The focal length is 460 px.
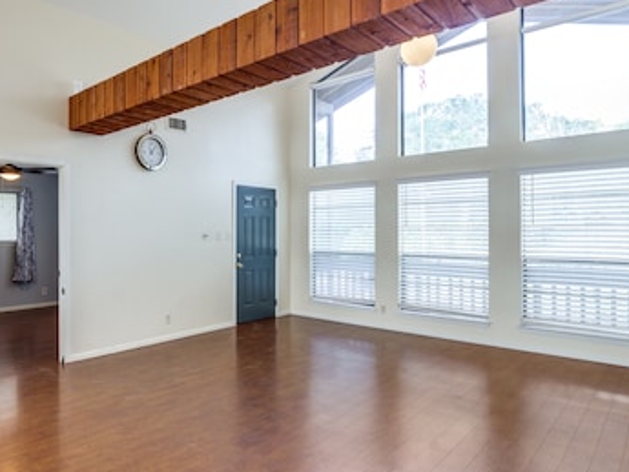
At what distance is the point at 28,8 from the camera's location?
13.2 feet

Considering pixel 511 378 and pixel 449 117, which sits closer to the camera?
pixel 511 378

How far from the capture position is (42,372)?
406cm

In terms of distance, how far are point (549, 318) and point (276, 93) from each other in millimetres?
4710

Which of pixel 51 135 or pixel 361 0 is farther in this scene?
pixel 51 135

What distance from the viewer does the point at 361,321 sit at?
6.93 m

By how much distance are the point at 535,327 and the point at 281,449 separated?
3833 mm

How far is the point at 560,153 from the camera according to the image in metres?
5.66

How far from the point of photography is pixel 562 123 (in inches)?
225

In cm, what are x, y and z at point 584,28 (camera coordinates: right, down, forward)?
(273, -222, 564)

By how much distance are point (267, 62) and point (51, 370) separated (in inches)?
141

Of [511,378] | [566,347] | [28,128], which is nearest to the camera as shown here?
[28,128]

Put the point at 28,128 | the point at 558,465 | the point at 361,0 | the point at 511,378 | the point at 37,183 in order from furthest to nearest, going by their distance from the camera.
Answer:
1. the point at 37,183
2. the point at 511,378
3. the point at 28,128
4. the point at 558,465
5. the point at 361,0

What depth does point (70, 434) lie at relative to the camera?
2.86m

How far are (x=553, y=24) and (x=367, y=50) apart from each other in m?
3.84

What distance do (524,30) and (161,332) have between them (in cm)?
551

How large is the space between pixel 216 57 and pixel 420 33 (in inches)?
50.9

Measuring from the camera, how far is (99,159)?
15.4ft

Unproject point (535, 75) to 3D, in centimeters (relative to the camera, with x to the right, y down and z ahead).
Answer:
(235, -181, 584)

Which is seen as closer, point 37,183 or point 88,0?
point 88,0

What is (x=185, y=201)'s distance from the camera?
5.72 metres

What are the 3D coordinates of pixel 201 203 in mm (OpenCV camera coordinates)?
(-1563, -441, 5949)

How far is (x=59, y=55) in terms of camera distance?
4.30 metres
